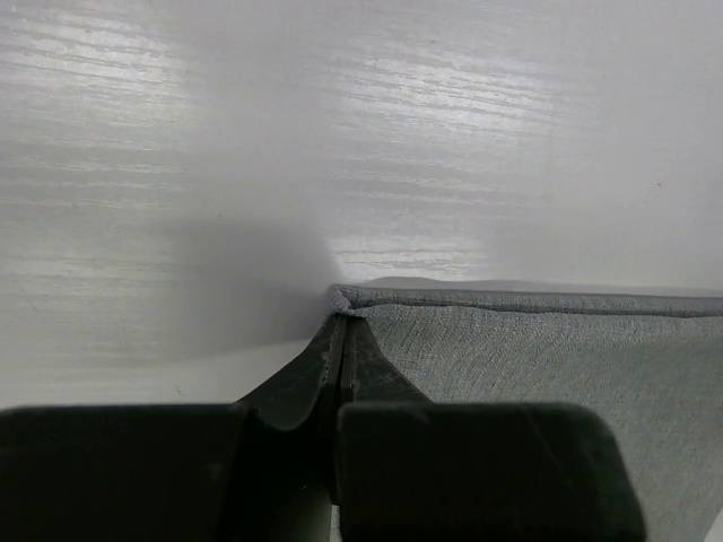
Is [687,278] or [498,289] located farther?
[687,278]

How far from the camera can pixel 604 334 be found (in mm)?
179

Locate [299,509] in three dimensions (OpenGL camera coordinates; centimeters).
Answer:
(-0.9, -3.3, -6.3)

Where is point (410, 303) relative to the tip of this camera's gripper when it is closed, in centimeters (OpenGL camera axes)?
(2.1, 0.7, -0.1)

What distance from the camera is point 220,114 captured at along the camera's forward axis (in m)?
0.115

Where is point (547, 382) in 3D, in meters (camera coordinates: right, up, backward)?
(0.076, -0.044, -0.183)

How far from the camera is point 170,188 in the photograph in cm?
11.9

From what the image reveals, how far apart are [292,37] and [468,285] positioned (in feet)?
0.314

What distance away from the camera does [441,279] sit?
15.3 cm

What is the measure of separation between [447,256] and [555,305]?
51 millimetres

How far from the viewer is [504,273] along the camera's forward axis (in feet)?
0.521

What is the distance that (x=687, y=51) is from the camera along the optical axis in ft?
0.456

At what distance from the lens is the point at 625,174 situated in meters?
0.154

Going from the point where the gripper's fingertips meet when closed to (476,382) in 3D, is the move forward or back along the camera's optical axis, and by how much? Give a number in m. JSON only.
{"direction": "forward", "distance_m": 0.024}

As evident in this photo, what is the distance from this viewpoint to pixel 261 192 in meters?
0.126

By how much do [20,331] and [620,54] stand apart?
0.197 m

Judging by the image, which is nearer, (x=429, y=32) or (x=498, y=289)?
(x=429, y=32)

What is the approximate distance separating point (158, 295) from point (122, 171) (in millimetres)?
37

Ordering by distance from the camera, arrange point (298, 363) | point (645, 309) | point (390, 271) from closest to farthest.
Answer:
point (298, 363)
point (390, 271)
point (645, 309)

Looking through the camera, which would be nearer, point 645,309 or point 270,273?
point 270,273

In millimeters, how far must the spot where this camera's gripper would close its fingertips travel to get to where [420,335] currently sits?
27

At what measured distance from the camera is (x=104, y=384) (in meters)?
0.139

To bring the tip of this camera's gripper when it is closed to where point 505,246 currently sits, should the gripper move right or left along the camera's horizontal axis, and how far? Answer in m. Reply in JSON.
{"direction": "right", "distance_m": 0.055}

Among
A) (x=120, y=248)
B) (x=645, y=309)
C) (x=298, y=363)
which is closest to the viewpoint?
(x=298, y=363)

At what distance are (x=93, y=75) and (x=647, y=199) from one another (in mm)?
179

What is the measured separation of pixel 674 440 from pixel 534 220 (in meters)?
0.162

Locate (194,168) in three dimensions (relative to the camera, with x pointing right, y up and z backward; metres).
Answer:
(-0.046, 0.029, -0.119)
